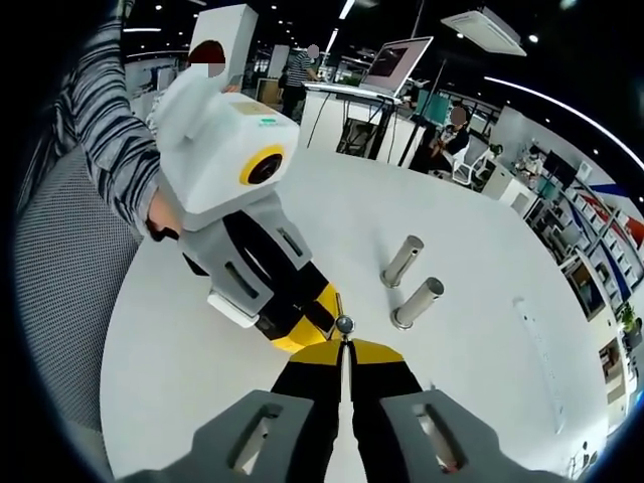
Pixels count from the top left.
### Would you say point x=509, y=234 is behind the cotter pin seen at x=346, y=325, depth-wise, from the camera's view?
yes

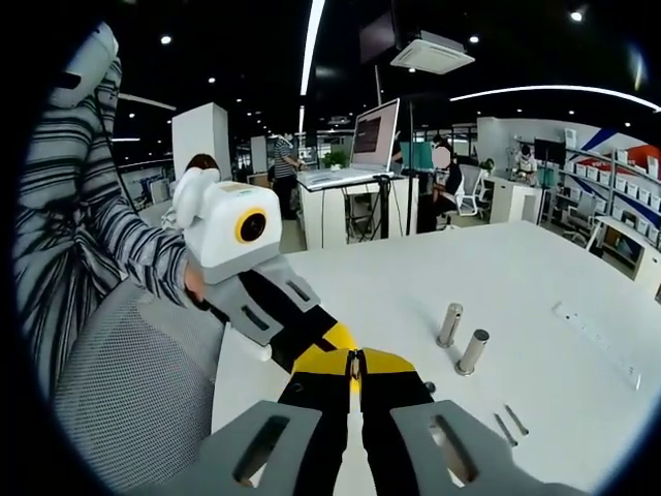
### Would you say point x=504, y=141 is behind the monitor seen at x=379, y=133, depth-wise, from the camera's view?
yes

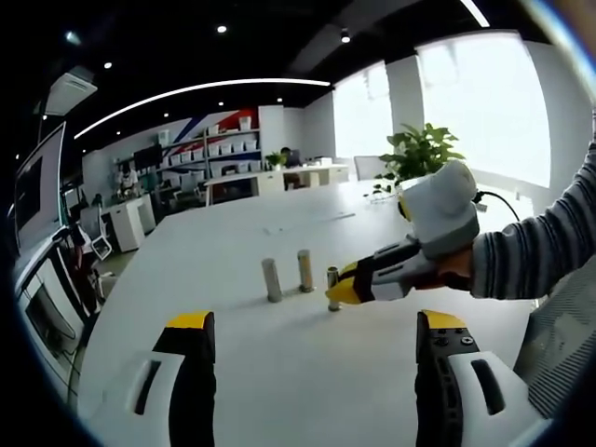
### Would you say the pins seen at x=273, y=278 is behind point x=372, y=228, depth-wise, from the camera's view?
no

